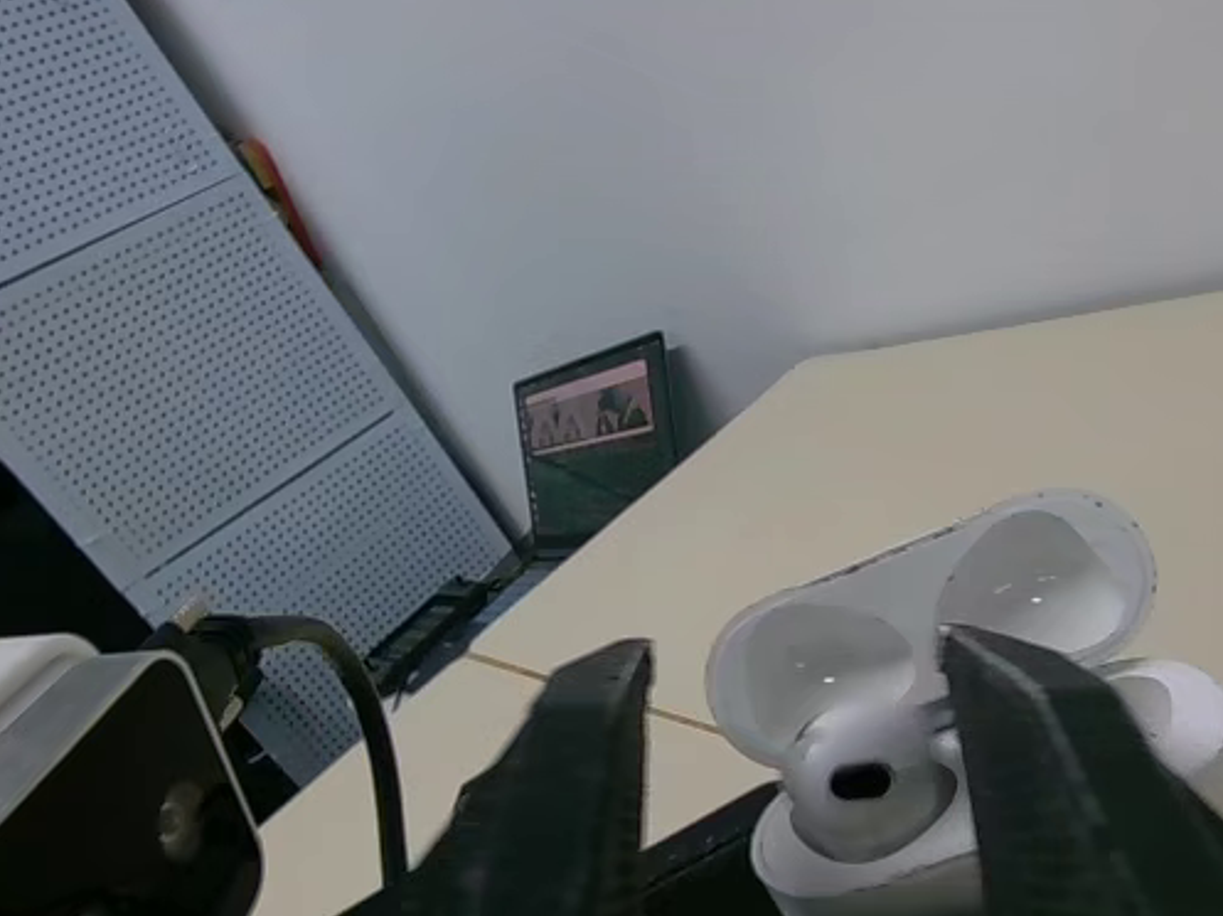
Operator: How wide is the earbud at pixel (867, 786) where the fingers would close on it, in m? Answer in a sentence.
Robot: The real width of the earbud at pixel (867, 786) is roughly 0.016 metres.
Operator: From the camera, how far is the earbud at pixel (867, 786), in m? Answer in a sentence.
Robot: Relative to the camera, the earbud at pixel (867, 786) sits at a depth of 0.098 metres.
